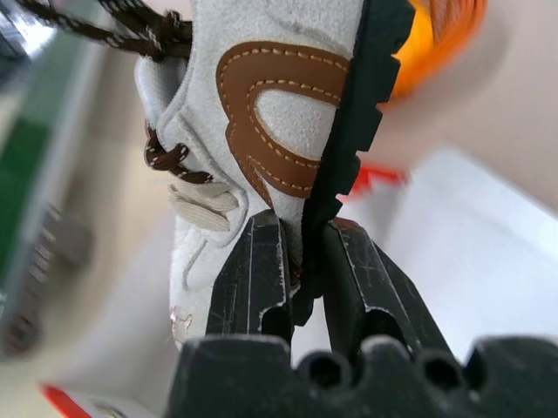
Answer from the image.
Q1. How far from the camera would you say the point at column 278, row 129 is?
A1. about 8.1 centimeters

Q2. how far is it the point at column 278, row 129 to the point at column 302, row 295
A2. about 5.1 centimeters

Q3. Give me the depth of the point at column 289, row 64.
A3. about 7.4 centimeters

Q4. Estimate the camera's range to the point at column 302, row 295.
A4. about 10.4 centimeters

